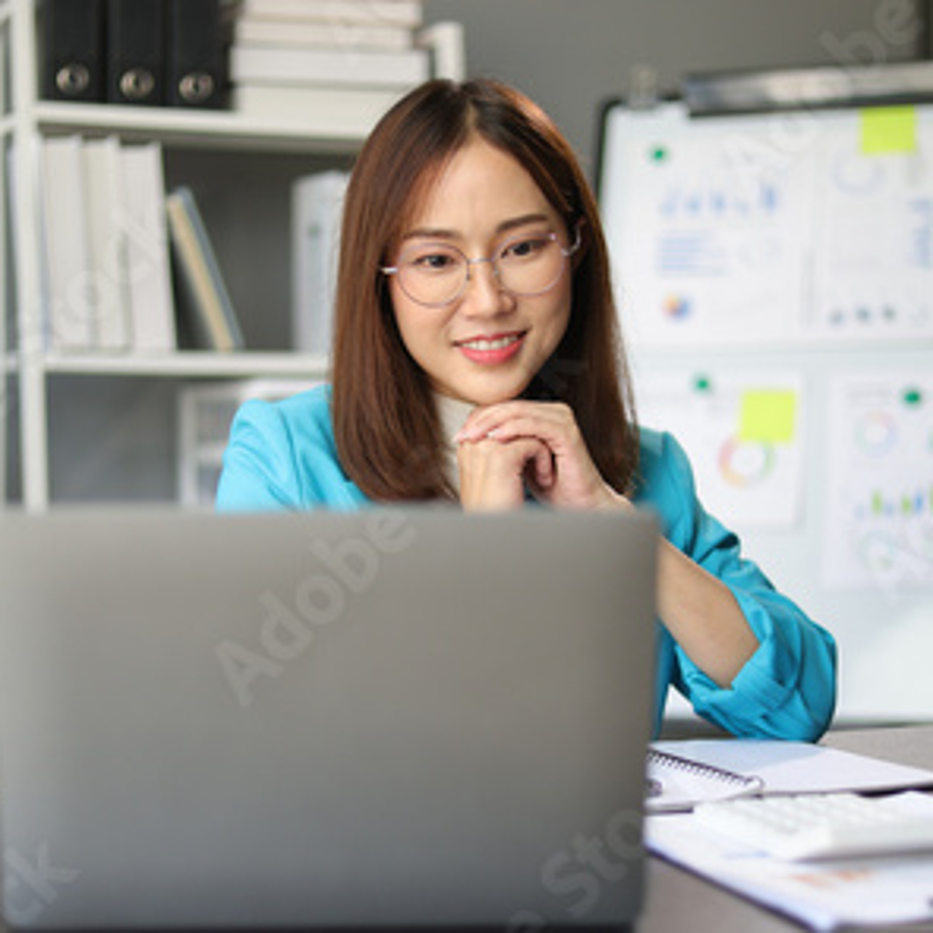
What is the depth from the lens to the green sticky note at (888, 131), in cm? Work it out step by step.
Edges: (859, 131), (916, 131)
Real size parallel to the image plane: about 10.7 cm
Size in pixels = 916 - 859 = 57 px
Focal length: about 1630 px
Distance from the camera = focal length * real size / size in pixels = 1630 * 10.7 / 57 = 306.0 cm
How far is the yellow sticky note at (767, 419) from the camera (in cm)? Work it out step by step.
Edges: (738, 416), (796, 416)
Real size parallel to the image plane: about 11.0 cm
Size in pixels = 796 - 738 = 58 px
Distance from the camera = focal length * real size / size in pixels = 1630 * 11.0 / 58 = 309.1 cm
